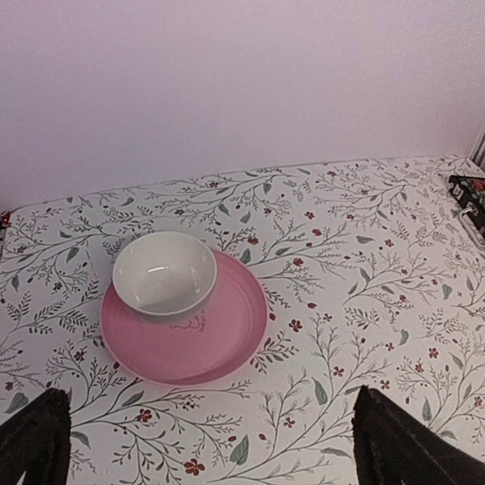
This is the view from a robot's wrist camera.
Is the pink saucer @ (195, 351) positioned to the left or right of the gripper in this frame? left
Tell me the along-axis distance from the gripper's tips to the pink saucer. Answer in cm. 22.4
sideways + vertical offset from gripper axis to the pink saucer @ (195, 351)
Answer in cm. left by 1.9, down by 19.2
